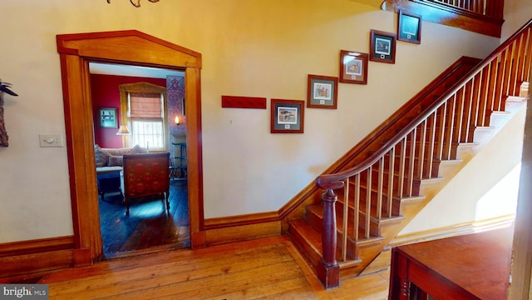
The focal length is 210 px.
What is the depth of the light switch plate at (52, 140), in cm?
182.8
